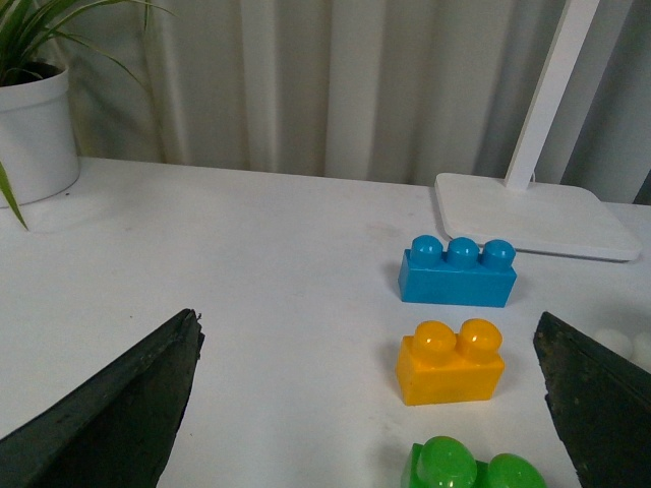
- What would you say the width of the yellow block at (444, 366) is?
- Something like 6.9 centimetres.
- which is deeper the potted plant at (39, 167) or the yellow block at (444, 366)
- That would be the potted plant.
